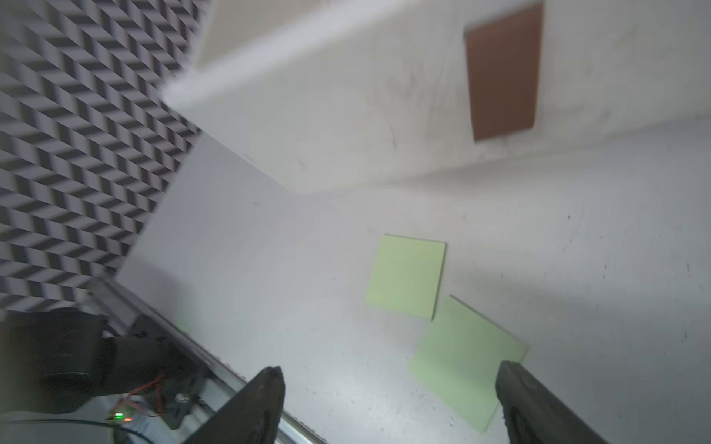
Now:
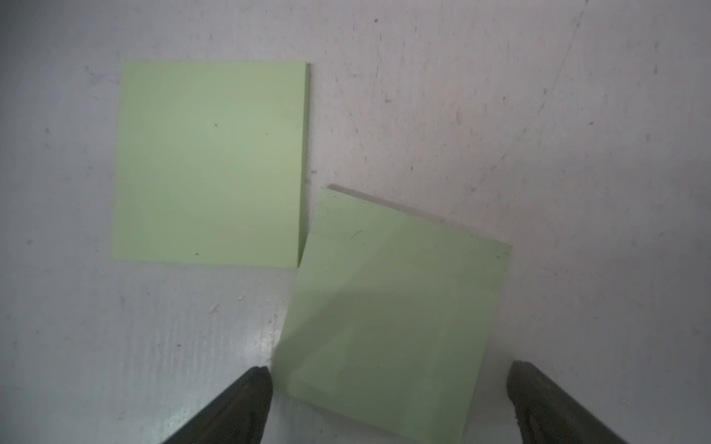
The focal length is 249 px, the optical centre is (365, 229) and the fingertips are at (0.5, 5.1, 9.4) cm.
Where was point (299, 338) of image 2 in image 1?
[421, 349]
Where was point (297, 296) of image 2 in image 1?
[428, 333]
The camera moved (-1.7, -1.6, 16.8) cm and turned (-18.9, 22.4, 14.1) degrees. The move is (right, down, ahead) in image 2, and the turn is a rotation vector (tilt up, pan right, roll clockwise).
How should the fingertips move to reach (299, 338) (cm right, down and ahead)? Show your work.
In image 1: (421, 349)
Lens distortion: small, but non-square pixels can throw off triangulation
Depth ≈ 9.7 cm
Right of the camera ≈ -2.6 cm
Down from the camera ≈ 4.0 cm
From the fingertips = (right, down, depth) - fingertips = (-2.6, 4.0, 9.7) - (0.5, 5.1, 9.4) = (-3.1, -1.1, 0.3) cm
Between the fingers? maybe
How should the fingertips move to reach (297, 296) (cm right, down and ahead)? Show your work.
In image 1: (428, 333)
Lens distortion: small, but non-square pixels can throw off triangulation
Depth ≈ 9.7 cm
Right of the camera = (x - centre x) · depth / focal length = (297 - 365) · 9.7 / 249 = -2.6 cm
Down from the camera = (y - centre y) · depth / focal length = (296 - 229) · 9.7 / 249 = 2.6 cm
From the fingertips = (right, down, depth) - fingertips = (-2.6, 2.6, 9.7) - (0.5, 5.1, 9.4) = (-3.1, -2.5, 0.3) cm
Between the fingers? no
